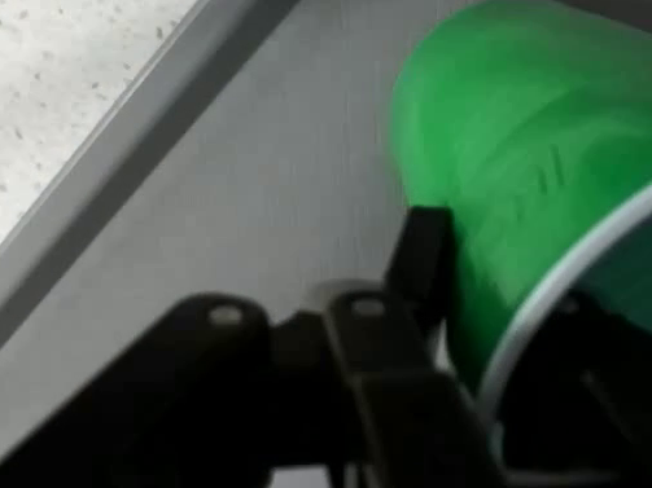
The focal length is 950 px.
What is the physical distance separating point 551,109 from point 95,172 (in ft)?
0.485

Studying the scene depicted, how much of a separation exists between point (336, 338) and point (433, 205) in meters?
0.065

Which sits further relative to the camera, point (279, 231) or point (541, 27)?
point (279, 231)

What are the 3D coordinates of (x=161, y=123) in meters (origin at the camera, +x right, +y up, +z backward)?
(-0.045, 0.033, -0.256)

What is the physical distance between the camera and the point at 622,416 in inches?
4.01

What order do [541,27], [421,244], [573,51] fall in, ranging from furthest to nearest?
[541,27] → [573,51] → [421,244]

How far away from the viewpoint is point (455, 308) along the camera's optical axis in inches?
5.19

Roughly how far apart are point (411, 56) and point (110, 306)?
0.117m

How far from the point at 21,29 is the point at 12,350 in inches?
4.02

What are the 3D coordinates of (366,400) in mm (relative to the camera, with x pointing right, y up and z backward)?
(4, -17, -104)

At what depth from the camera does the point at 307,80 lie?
0.253 metres

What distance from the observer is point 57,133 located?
0.264 metres

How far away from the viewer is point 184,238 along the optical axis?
10.82 inches

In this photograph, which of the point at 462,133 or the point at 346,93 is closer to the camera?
the point at 462,133

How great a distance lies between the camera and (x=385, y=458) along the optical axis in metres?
0.095

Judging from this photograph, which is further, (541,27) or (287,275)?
(287,275)

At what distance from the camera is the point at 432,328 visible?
127 mm

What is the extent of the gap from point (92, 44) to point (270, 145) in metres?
0.056

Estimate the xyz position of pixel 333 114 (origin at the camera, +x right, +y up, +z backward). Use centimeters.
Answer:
(0.2, 3.5, -25.7)

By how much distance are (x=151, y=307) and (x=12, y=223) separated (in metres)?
0.048

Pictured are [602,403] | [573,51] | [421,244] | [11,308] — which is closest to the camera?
[602,403]

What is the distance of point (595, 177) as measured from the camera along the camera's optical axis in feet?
0.414

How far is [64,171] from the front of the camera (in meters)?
0.263
